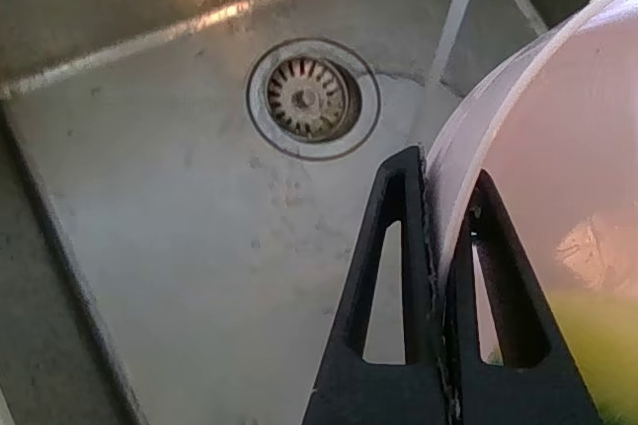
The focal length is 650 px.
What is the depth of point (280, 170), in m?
0.537
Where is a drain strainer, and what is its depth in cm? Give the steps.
Location: (310, 85)
Edge pixels: (248, 99), (377, 99)
Apparent size = 377 - 248 = 129 px
True size ≈ 11.3 cm
Depth = focal length × true size / apparent size = 650 × 11.3 / 129 = 56.9 cm
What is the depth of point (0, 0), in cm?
40.0
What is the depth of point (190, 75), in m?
0.530
